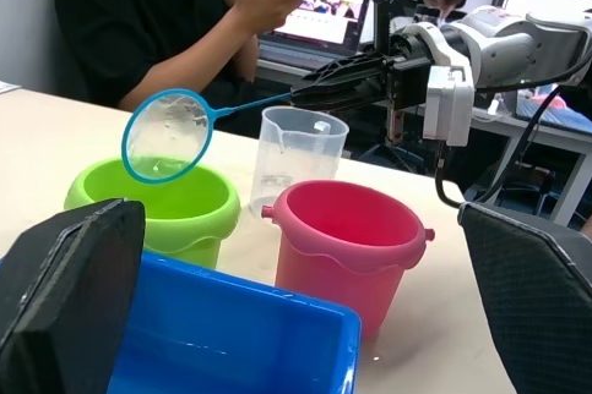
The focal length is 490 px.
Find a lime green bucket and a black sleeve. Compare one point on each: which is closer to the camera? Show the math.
Lime green bucket: pixel (177, 225), depth ≈ 32.4 cm
Black sleeve: pixel (112, 48), depth ≈ 87.5 cm
Compare the depths: 32.4 < 87.5
Answer: lime green bucket
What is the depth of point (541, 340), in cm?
7.0
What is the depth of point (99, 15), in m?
0.87
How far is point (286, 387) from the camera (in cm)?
29.9
